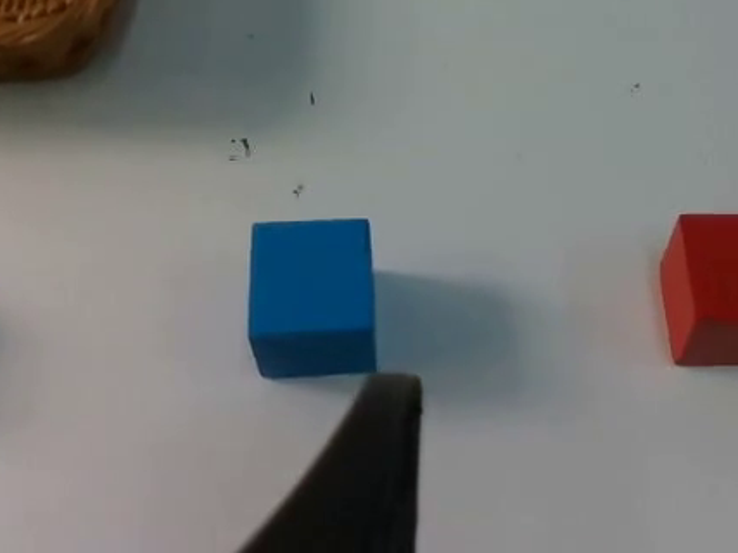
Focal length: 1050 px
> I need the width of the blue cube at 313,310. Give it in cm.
4.9 cm
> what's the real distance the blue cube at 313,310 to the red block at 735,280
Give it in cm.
16.8 cm
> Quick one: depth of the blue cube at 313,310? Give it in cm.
41.3 cm
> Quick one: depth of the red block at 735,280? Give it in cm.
42.3 cm
